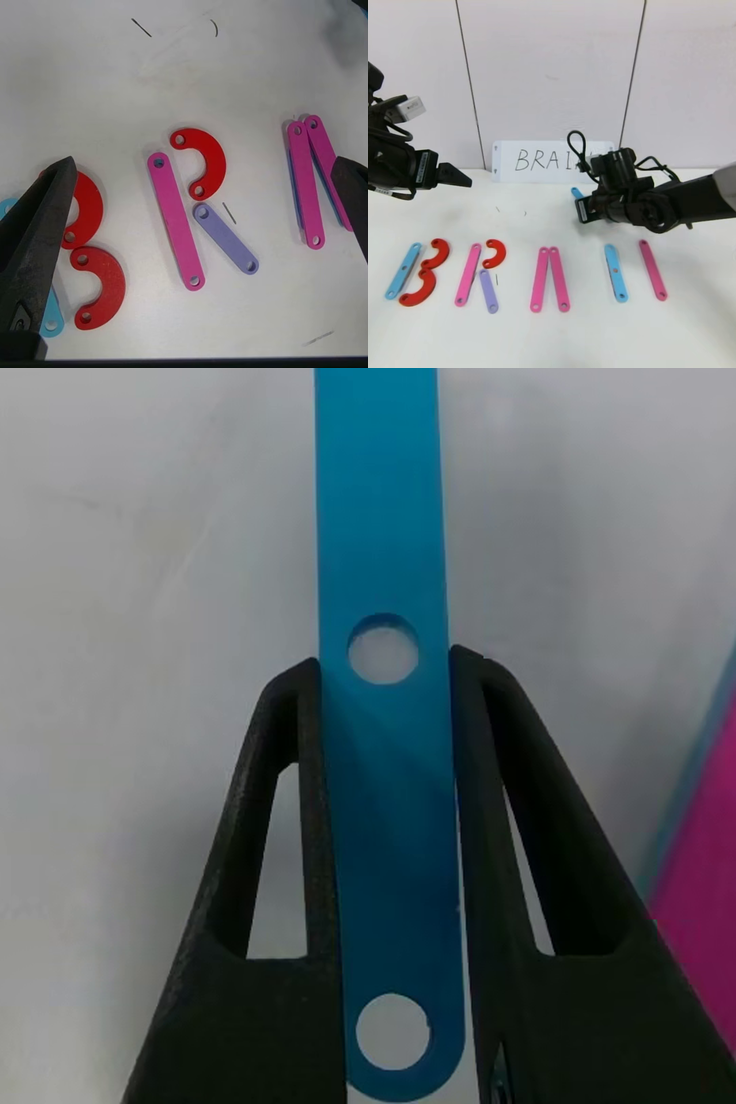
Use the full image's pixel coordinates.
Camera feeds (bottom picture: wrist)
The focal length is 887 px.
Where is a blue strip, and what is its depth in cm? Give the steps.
Pixel: (379, 495)
Opposite edges: (323, 687), (449, 681)
Size in the image = sqrt((449 - 323)**2 + (687 - 681)**2) = 126 px
Real size ~ 1.8 cm
Depth = focal length * real size / size in the image = 887 * 1.8 / 126 = 12.7 cm
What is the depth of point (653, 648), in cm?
15.4
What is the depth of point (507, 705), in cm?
12.1
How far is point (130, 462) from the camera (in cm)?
16.0
